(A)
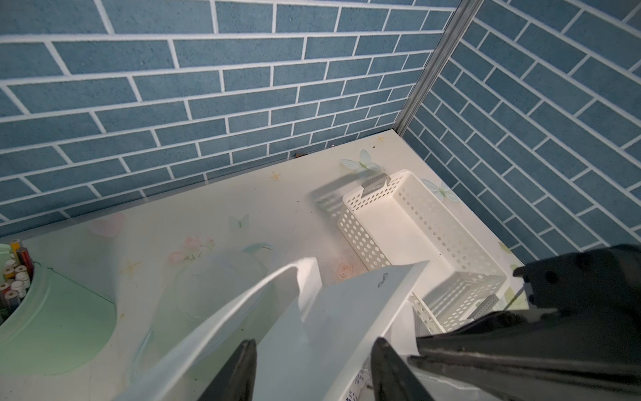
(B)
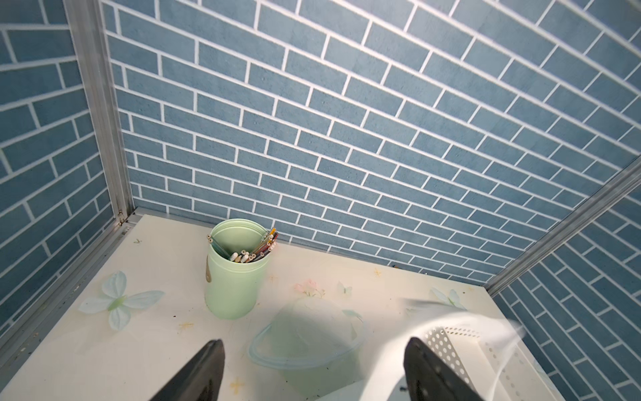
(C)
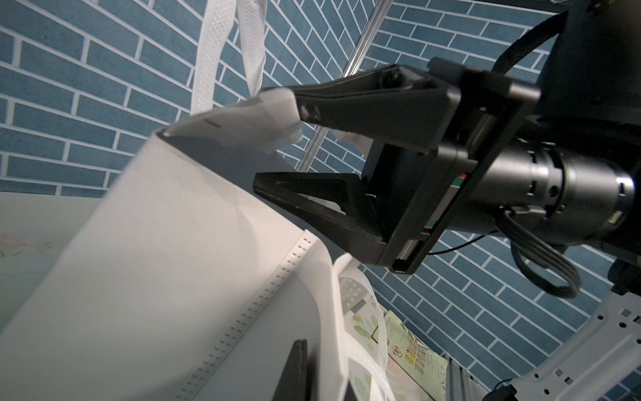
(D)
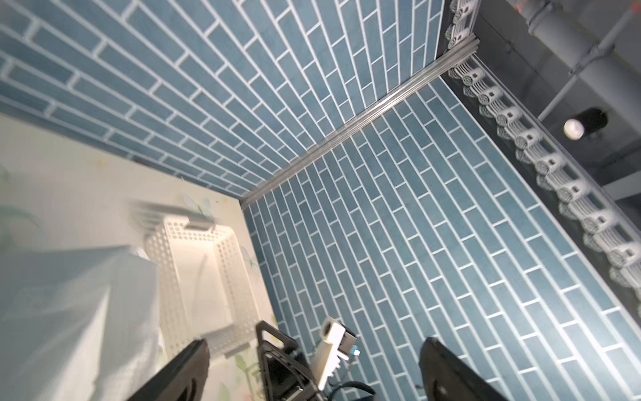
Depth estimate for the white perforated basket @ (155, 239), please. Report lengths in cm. 47.4
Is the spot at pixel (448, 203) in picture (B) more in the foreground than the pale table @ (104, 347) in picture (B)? no
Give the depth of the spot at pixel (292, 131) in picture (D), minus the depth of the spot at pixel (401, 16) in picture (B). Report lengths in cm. 39.2
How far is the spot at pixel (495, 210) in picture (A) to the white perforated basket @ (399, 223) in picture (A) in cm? 32.3
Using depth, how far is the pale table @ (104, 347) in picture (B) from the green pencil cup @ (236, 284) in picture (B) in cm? 21.8
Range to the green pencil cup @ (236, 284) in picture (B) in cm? 38.9
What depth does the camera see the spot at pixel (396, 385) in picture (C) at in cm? 46.3
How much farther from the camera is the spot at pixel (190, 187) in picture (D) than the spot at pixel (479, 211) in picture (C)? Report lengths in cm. 60.0
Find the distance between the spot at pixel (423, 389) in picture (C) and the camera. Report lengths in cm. 49.7
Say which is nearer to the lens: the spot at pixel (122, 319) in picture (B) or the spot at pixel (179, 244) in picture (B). spot at pixel (122, 319) in picture (B)
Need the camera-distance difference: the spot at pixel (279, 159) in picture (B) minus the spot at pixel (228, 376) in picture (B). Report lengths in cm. 13.2
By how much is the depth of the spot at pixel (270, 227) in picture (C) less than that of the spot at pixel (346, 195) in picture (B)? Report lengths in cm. 48.2
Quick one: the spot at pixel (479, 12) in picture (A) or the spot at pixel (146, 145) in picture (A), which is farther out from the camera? spot at pixel (479, 12) in picture (A)
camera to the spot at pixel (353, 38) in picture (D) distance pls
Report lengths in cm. 55.7
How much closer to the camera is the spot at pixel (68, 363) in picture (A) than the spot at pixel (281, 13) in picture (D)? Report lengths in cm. 16.0
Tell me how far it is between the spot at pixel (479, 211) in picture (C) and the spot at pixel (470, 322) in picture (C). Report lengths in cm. 72.2
